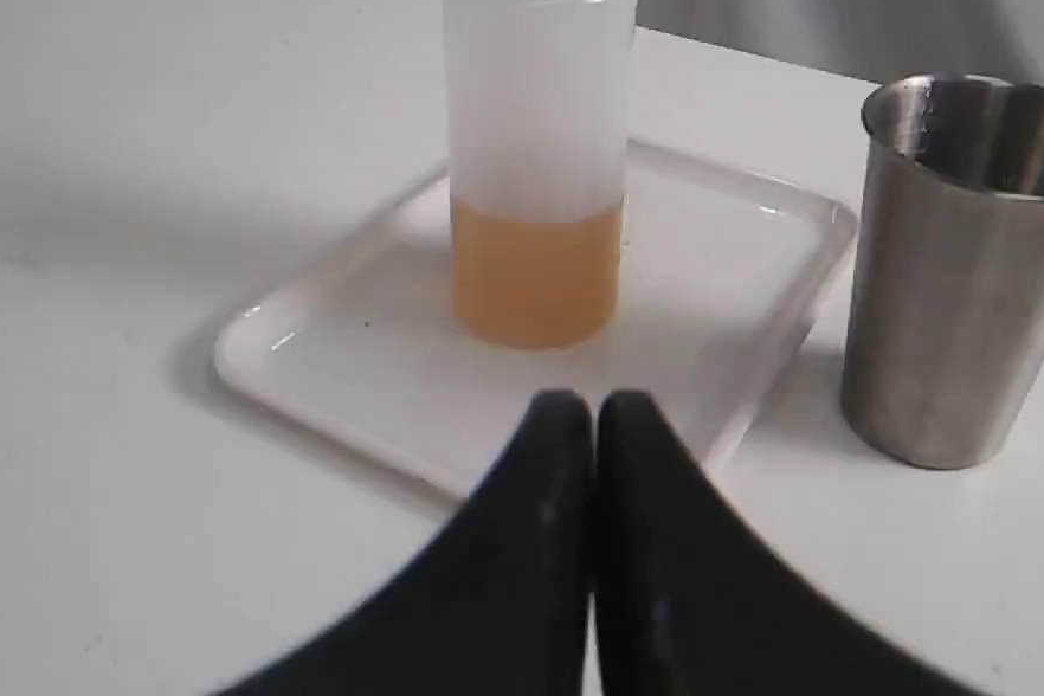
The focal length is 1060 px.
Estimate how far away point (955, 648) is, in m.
0.314
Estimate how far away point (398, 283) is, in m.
0.443
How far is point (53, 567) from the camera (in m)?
0.309
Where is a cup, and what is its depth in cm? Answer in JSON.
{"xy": [1005, 167], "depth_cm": 37.2}
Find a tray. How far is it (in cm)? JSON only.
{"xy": [348, 350], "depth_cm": 40.3}
